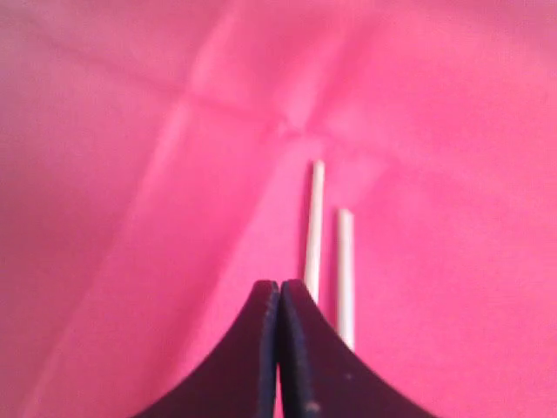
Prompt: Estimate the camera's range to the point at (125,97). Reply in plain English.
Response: 8.7 inches or so.

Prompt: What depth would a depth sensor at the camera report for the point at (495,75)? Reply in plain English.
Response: I'd say 7.6 inches.

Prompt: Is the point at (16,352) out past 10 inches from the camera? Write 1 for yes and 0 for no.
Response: 0

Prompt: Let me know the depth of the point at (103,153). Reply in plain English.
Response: It's 8.5 inches away.

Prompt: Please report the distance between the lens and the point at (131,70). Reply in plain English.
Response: The point at (131,70) sits about 8.8 inches away.

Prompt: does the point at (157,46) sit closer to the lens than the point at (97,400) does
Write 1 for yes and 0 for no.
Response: 0

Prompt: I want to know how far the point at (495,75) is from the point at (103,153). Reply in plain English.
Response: Straight line: 7.4 inches.

